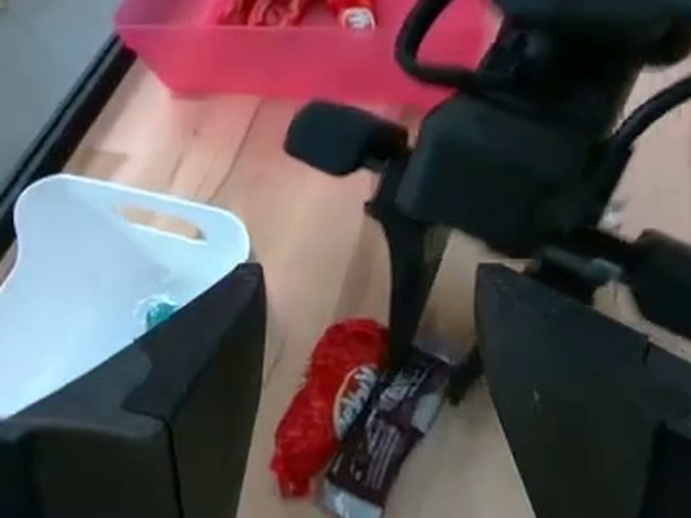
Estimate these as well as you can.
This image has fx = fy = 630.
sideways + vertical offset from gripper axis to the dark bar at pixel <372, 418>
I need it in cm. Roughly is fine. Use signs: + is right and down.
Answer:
1, 13
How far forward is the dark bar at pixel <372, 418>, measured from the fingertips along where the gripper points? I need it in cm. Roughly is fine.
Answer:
12
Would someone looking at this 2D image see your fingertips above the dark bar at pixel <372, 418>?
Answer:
yes
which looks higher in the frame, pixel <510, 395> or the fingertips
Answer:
the fingertips
